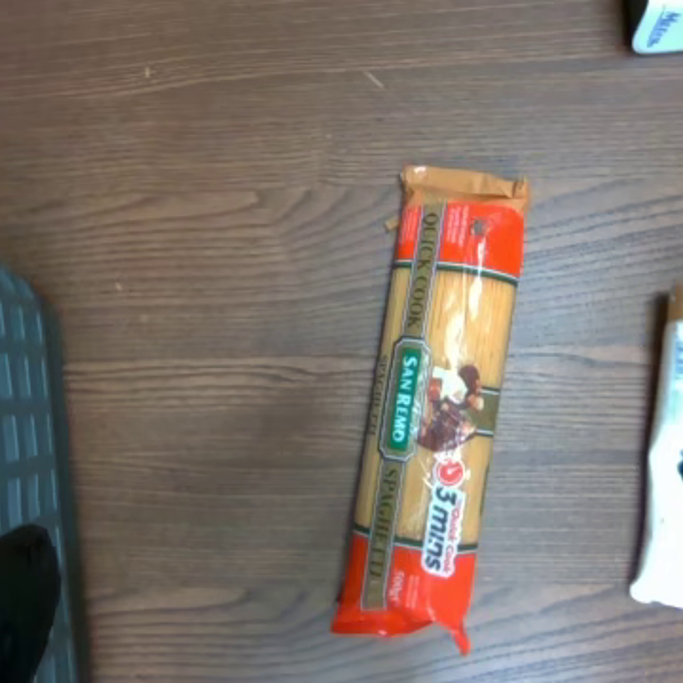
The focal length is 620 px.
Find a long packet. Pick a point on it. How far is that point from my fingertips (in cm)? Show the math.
Where the fingertips would meet: at (367, 561), depth ≈ 9.5 cm
Long packet: at (429, 443), depth ≈ 39.9 cm
Ahead = object depth - fingertip depth = 39.9 - 9.5 = 30.4 cm
Right of the fingertips ≈ 3.7 cm
Down from the fingertips ≈ 3.0 cm
Distance = √(ahead² + right² + down²) = √(30.4² + 3.7² + 3.0²) = 30.8 cm
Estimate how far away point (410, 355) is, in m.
0.41
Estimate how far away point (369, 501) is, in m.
0.41
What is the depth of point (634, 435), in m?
0.43
